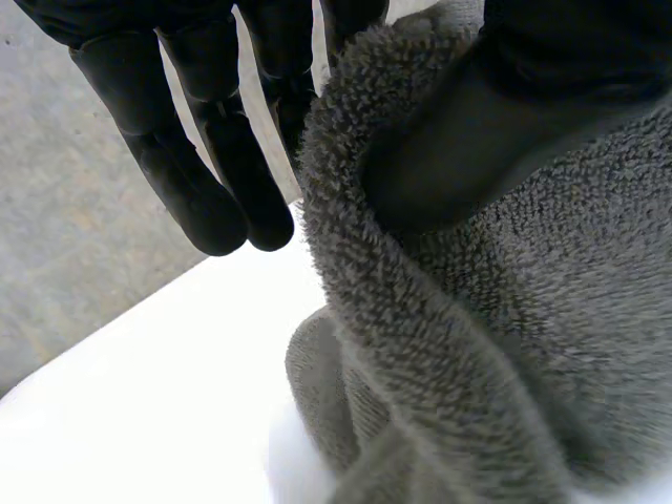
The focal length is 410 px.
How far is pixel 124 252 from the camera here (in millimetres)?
632

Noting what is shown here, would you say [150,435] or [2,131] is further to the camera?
[2,131]

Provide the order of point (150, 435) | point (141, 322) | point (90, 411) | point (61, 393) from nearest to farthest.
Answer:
point (150, 435) → point (90, 411) → point (61, 393) → point (141, 322)

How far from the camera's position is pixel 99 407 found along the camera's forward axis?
1.450 feet

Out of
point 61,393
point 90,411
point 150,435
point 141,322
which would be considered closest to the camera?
point 150,435

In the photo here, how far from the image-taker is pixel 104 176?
0.595 metres

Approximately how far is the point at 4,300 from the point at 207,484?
0.491 metres

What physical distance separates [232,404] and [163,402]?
9.4 centimetres

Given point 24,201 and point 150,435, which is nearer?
point 150,435

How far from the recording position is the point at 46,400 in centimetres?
51.8

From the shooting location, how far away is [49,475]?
382 millimetres

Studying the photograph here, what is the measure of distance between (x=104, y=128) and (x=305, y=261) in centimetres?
35.5

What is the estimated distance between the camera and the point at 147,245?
0.644 metres

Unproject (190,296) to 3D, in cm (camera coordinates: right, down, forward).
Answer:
(-20.7, 5.8, 58.2)

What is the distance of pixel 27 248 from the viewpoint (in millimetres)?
576

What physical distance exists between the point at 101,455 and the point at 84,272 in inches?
13.17

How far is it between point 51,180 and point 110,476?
1.388 ft

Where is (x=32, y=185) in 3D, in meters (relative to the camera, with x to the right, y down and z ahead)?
(-0.419, -0.096, 0.561)

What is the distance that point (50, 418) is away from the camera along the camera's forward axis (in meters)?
0.474

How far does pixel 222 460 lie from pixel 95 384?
11.18 inches

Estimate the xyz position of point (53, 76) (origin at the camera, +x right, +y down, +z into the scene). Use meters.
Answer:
(-0.376, -0.238, 0.541)

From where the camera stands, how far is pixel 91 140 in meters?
0.578
